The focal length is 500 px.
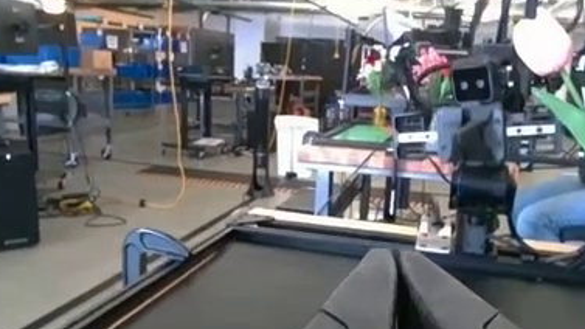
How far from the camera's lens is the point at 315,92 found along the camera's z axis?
529.0 cm

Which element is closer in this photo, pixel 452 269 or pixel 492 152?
pixel 492 152

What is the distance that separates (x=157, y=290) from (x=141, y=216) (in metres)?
3.477

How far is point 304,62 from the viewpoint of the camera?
5.381 meters

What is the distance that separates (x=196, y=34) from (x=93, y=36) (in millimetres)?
997

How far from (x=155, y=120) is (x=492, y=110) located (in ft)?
18.526

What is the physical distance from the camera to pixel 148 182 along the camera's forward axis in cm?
497.1

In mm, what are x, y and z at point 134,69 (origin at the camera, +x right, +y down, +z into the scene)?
(-1655, -1006, 5623)

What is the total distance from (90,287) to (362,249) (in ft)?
7.805

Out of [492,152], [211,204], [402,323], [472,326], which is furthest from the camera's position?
[211,204]

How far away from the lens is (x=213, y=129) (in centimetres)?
577.8

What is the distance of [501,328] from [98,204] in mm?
4422

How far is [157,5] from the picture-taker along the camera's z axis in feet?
18.375

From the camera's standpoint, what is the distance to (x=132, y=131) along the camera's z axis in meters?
5.784

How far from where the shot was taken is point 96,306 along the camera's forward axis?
0.533 meters

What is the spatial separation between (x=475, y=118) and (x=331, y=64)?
4.924 metres

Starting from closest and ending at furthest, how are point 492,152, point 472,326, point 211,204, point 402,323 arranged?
point 472,326, point 402,323, point 492,152, point 211,204

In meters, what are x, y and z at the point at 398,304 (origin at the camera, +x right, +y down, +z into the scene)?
(0.018, 0.024, 0.083)

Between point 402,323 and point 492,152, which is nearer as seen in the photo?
point 402,323

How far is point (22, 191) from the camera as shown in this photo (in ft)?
10.921

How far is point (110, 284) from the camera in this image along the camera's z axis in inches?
108.79

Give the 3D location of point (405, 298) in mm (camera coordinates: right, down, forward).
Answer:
(20, 23, 84)

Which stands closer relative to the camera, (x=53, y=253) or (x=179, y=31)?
(x=53, y=253)
